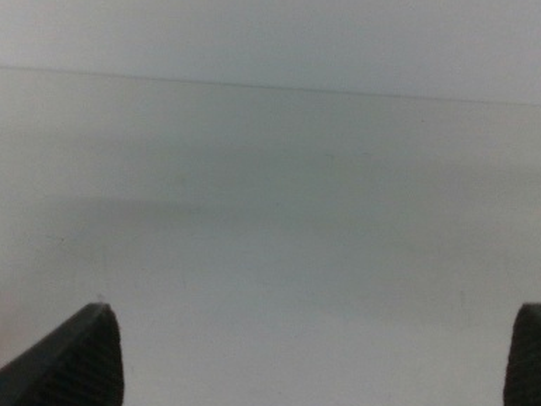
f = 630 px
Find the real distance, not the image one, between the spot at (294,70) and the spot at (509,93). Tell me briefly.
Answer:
It comes to 0.211 m.
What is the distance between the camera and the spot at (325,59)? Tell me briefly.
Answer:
Its depth is about 0.619 m.
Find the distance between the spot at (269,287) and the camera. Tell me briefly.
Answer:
That's 0.473 m.
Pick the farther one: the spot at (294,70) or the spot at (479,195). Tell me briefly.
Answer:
I'd go with the spot at (294,70).
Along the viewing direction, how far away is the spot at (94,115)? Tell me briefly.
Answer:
It's about 0.617 m away.
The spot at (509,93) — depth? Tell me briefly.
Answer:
Looks like 0.614 m.
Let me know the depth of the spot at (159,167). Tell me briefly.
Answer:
Approximately 0.566 m.
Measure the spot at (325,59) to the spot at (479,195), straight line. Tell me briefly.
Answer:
Estimated: 0.201 m.
